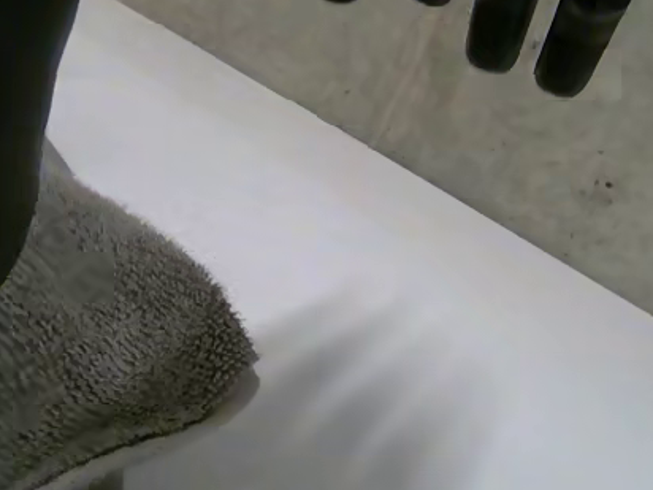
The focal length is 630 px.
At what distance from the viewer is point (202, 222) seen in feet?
1.154

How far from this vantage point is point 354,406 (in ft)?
0.867

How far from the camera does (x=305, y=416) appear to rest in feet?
0.811

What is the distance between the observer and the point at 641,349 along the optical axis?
45.1 centimetres

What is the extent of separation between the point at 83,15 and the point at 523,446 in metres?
0.586

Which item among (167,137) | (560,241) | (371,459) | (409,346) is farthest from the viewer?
(560,241)

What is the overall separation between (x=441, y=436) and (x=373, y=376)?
0.040m

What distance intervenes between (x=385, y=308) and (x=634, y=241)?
28.8 centimetres

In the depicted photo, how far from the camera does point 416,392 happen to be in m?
0.291

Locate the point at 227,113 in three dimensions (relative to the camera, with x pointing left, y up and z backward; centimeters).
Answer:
(8.7, 11.5, -54.0)

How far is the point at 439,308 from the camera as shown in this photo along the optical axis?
376 millimetres

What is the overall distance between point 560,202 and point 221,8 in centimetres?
41.9

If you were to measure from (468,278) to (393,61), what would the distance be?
26.3 centimetres

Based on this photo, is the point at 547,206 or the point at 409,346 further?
the point at 547,206

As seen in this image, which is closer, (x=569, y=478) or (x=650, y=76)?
(x=569, y=478)

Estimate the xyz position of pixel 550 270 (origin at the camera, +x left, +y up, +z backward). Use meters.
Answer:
(-0.185, -0.021, -0.522)

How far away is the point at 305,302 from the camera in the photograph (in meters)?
0.321

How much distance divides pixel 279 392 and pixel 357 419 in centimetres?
3.4

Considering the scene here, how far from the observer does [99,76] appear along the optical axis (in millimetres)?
489

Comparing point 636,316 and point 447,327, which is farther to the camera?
point 636,316

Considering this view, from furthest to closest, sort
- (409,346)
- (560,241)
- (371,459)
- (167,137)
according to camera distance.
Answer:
(560,241), (167,137), (409,346), (371,459)

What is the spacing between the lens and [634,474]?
30.3cm

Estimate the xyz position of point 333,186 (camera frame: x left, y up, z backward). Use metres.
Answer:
(-0.005, 0.046, -0.483)
